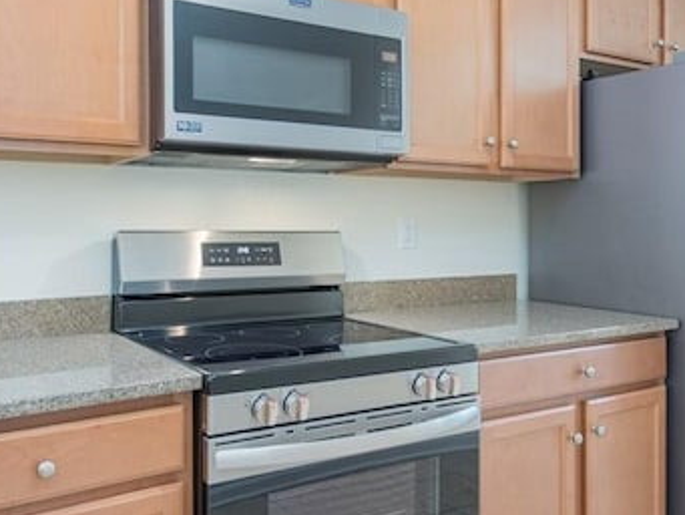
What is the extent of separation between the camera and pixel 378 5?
78.9 inches

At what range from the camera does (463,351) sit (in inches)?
69.2

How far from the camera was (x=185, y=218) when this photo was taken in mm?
2038

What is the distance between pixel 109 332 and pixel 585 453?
1.38 metres

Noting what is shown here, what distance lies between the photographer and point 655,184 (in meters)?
2.35

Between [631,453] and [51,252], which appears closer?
[51,252]

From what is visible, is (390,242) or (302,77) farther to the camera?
(390,242)

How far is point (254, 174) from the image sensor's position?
2165mm

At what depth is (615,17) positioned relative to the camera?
259cm

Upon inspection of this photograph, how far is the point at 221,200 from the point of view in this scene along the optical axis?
210 cm

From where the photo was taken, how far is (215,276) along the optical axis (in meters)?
1.99

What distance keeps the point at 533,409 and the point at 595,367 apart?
26 centimetres

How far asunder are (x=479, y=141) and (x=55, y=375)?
1.45 metres

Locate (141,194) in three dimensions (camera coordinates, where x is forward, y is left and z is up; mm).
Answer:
(1963, 567, 178)

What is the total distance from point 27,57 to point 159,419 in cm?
82

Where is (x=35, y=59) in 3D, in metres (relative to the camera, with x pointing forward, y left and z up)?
(1.50, 0.67, 0.43)

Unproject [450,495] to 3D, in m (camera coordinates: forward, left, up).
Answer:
(1.78, -0.26, -0.57)

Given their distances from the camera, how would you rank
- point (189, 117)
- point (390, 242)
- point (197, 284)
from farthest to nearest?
point (390, 242) > point (197, 284) > point (189, 117)

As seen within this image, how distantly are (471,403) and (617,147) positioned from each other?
1.16 m

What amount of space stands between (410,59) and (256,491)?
1.27 m

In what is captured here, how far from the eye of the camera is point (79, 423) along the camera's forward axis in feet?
4.23

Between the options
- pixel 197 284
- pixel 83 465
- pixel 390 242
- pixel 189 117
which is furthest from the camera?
pixel 390 242

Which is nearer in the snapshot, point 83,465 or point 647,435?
point 83,465
